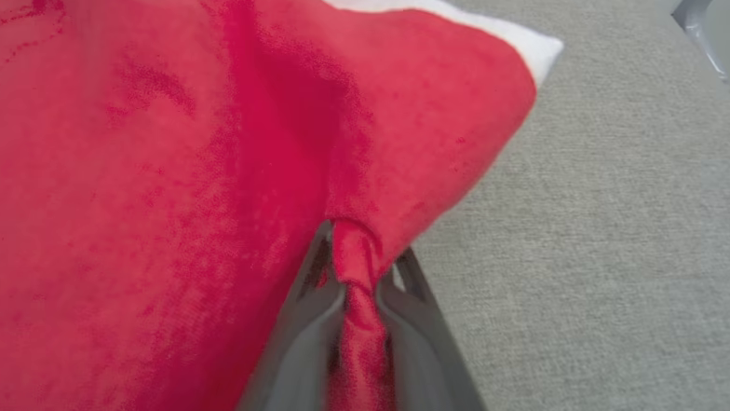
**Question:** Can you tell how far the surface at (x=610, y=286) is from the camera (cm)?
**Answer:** 16.6 centimeters from the camera.

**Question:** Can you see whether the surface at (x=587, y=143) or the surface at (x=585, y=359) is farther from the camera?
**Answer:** Probably the surface at (x=587, y=143).

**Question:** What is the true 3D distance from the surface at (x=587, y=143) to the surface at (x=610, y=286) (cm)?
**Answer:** Approximately 6.6 centimeters.

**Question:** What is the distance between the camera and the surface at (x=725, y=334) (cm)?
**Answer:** 16.6 centimeters.

